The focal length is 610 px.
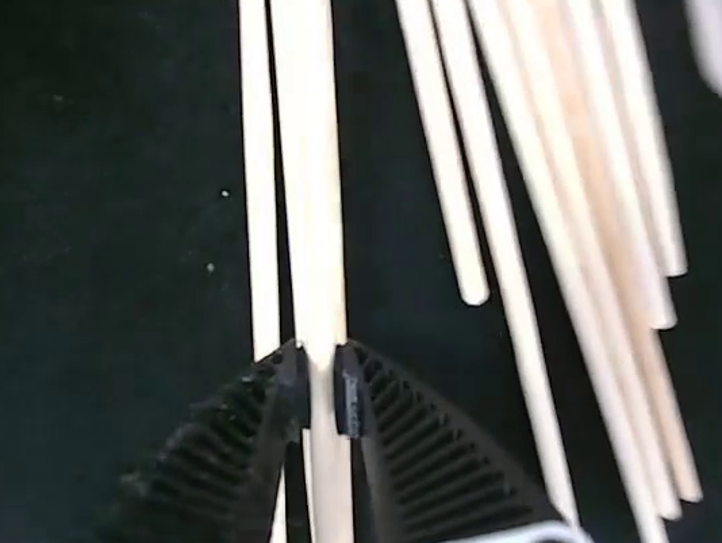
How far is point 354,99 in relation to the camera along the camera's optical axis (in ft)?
0.423

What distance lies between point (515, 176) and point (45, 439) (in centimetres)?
12.1

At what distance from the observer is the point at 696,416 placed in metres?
0.168

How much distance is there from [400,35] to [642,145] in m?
0.061

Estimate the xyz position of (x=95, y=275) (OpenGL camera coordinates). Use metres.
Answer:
(-0.056, -0.001, -0.130)

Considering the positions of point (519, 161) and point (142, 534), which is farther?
point (519, 161)

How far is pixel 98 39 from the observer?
0.390ft

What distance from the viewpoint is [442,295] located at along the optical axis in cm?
14.4

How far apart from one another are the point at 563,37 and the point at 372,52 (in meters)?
0.041

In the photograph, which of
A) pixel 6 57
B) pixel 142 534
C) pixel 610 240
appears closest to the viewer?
pixel 142 534

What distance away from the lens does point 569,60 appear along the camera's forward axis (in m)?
0.133

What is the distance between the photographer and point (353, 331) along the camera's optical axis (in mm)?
143

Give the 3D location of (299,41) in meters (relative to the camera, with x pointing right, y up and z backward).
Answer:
(-0.012, 0.045, -0.122)

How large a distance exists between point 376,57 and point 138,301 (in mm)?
72

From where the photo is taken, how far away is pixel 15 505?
141 millimetres

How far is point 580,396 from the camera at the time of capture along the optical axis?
0.521 feet

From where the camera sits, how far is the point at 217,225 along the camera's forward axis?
131 mm

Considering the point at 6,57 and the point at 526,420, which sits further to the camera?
the point at 526,420

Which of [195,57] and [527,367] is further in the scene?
[527,367]

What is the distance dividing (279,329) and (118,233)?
4.0 centimetres

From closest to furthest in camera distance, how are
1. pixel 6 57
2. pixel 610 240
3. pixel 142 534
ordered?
pixel 142 534
pixel 6 57
pixel 610 240

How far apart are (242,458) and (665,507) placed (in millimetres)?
132

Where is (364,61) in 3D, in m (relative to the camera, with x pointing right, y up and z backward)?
(0.001, 0.043, -0.127)
